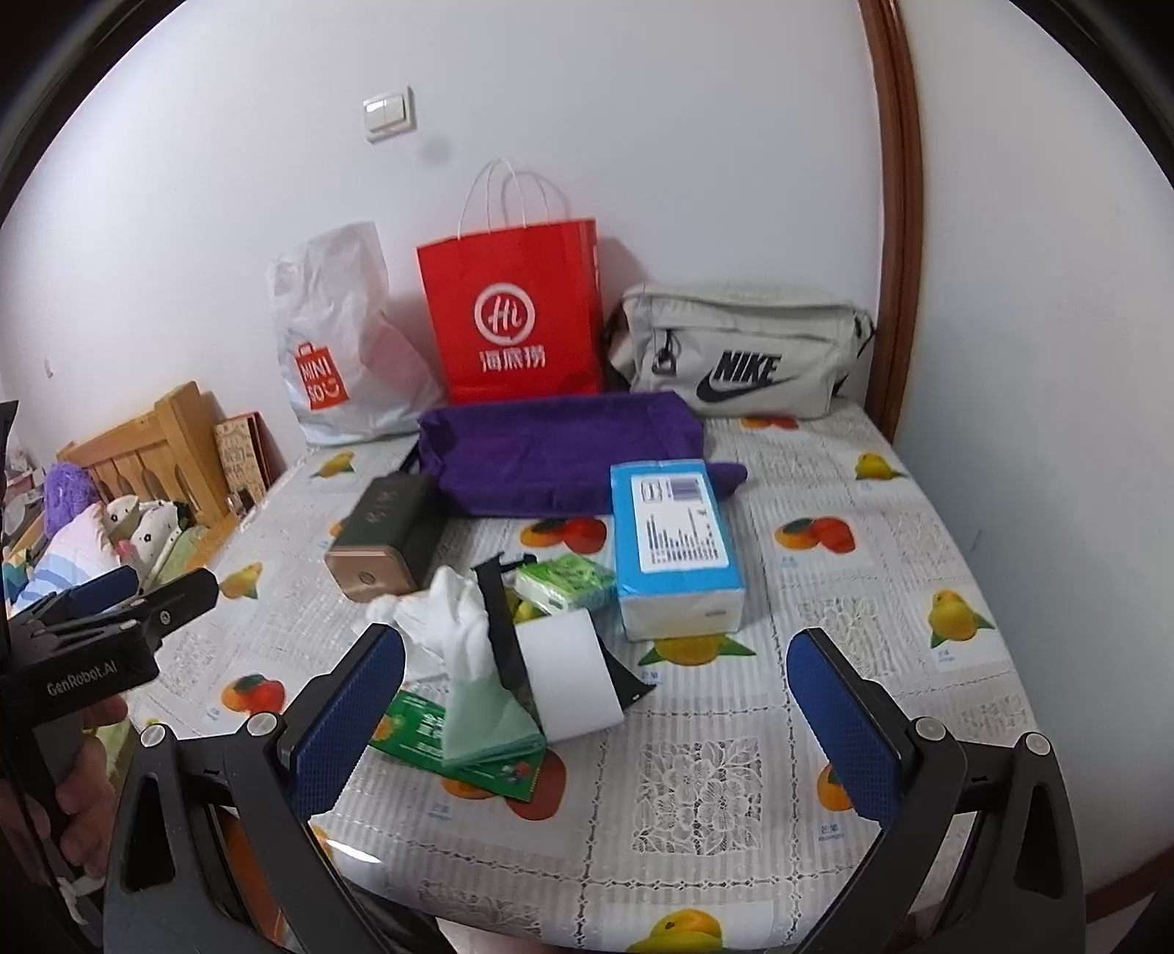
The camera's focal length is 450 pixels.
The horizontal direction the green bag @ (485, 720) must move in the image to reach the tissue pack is right.
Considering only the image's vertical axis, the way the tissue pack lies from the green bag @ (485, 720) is up.
